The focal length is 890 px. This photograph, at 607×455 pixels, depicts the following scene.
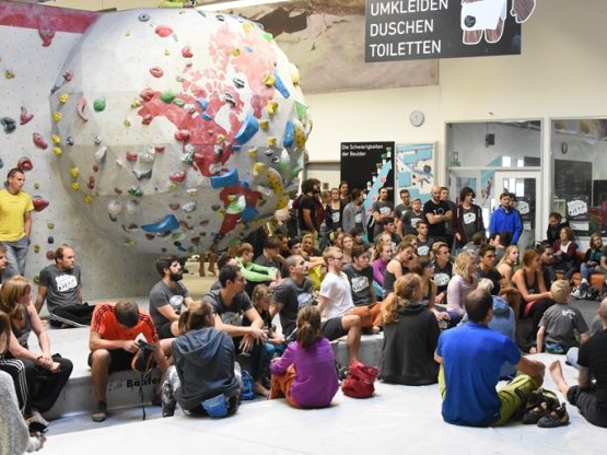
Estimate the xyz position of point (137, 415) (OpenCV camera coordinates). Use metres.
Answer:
(-1.34, 1.52, 7.53)

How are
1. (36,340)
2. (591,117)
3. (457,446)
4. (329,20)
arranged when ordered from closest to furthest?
(457,446)
(36,340)
(591,117)
(329,20)

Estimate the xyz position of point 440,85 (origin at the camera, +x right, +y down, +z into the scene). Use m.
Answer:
(2.75, -2.86, 17.66)

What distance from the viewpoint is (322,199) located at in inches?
658

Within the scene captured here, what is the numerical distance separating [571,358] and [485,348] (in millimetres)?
1898

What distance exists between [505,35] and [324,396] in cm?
614

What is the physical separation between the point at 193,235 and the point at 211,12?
2.78 meters

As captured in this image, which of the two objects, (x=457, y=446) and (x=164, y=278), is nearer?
(x=457, y=446)

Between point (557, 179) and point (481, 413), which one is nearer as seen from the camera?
point (481, 413)

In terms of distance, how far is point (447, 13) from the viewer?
1143cm

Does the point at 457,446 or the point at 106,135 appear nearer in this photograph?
the point at 457,446

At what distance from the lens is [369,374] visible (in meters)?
7.25

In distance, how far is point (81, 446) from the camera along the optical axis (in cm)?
594

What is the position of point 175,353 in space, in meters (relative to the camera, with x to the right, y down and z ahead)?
(-0.94, 0.94, 6.85)

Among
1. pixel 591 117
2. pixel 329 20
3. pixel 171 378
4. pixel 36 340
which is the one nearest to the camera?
pixel 171 378

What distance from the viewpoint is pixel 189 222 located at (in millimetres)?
10731

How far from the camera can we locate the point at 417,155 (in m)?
17.9

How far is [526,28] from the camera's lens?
650 inches

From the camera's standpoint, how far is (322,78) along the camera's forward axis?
19286mm

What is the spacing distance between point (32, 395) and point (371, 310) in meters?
3.31

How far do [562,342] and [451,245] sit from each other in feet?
18.5

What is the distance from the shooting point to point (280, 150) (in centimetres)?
1097

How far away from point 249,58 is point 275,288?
11.2 ft
